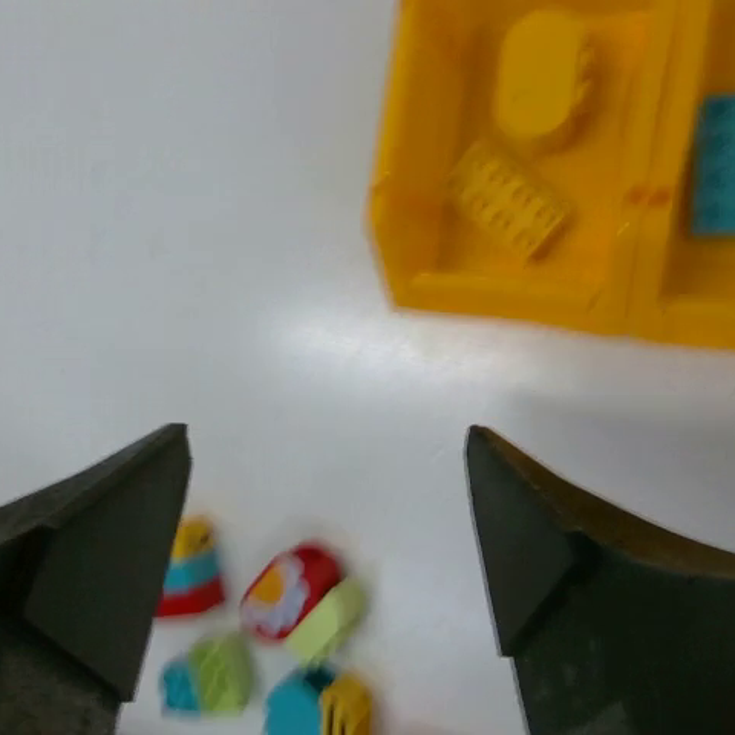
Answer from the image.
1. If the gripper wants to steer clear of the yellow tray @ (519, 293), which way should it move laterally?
left
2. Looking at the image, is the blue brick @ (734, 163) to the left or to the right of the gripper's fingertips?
right
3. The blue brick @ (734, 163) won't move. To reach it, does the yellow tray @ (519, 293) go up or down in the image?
up
